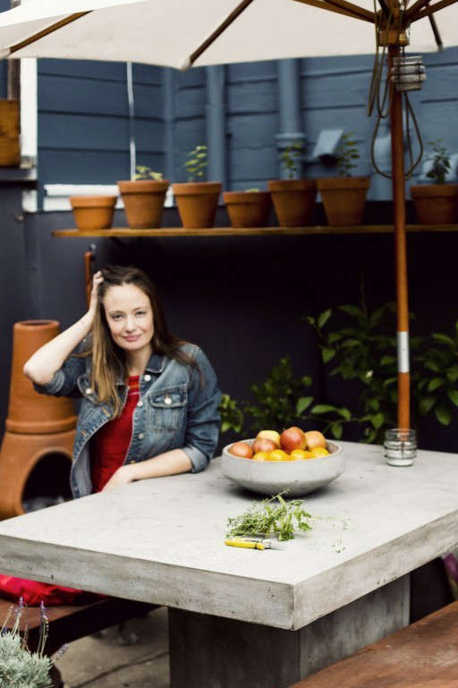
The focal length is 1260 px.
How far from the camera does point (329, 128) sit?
6.38m

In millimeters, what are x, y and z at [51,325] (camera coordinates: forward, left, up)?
(5943, 831, 87)

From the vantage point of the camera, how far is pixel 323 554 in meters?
3.05

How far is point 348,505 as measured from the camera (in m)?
3.55

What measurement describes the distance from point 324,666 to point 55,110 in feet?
12.7

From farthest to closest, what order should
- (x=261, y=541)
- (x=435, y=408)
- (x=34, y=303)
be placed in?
1. (x=34, y=303)
2. (x=435, y=408)
3. (x=261, y=541)

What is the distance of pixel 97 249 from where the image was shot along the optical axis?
254 inches

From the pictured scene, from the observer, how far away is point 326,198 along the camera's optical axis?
5.33 metres

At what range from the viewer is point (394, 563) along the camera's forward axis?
319 centimetres

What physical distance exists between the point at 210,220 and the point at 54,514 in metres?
2.58

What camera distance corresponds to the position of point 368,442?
198 inches

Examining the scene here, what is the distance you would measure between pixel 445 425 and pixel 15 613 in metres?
2.17

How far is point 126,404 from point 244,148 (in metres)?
2.81

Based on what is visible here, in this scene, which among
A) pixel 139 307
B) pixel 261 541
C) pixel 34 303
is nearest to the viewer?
pixel 261 541

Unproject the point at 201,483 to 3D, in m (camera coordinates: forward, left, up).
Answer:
(3.91, 0.08, -0.43)

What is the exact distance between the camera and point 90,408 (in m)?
4.21

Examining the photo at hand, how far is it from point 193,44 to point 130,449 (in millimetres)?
1574

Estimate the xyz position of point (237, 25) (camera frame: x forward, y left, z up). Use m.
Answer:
(4.81, -0.03, 1.20)

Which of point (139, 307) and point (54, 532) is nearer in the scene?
point (54, 532)

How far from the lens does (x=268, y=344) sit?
592 centimetres

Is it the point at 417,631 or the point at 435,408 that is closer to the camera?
the point at 417,631

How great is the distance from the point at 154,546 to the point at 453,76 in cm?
357
